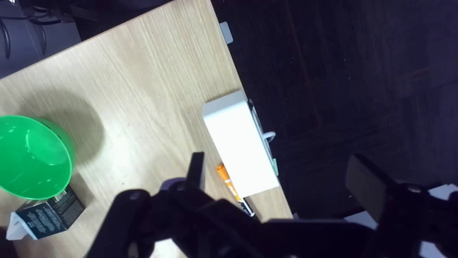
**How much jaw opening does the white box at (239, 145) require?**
7.6 centimeters

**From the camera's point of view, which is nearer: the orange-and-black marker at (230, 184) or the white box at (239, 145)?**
The white box

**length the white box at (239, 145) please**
17.8 centimeters

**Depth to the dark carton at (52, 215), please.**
48.4 centimeters

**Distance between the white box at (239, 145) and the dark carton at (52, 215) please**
37.1 centimeters

